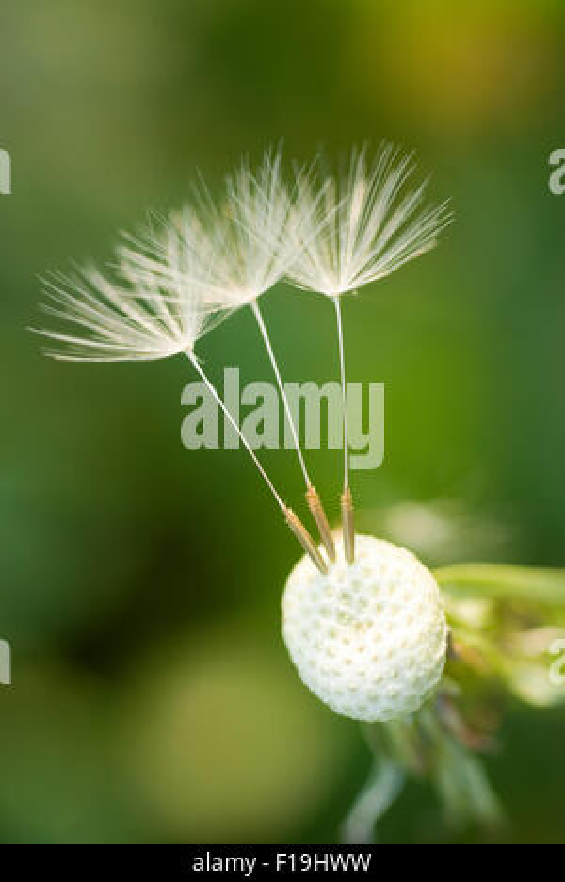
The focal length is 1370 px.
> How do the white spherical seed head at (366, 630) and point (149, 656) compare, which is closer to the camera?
the white spherical seed head at (366, 630)
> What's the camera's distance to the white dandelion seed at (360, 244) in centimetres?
6.5 centimetres
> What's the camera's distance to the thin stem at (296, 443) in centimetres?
5.7 centimetres
